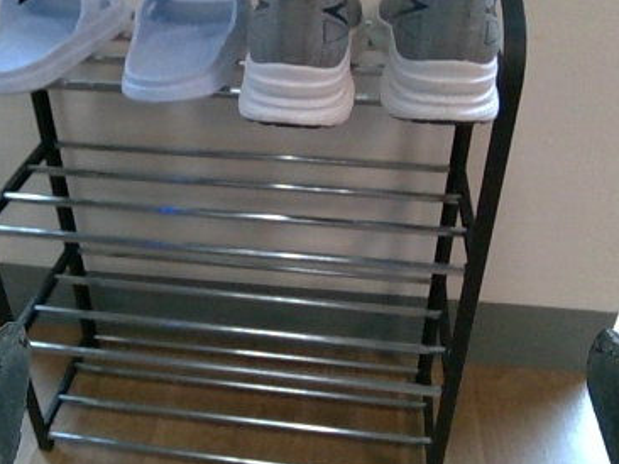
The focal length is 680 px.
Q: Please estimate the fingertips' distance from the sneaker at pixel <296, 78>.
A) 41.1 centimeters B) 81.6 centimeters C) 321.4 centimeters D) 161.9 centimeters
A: A
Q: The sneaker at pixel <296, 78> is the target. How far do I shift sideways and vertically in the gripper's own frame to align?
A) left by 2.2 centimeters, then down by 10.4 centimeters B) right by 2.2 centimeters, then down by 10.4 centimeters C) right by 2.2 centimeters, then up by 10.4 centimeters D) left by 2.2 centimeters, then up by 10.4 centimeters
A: B
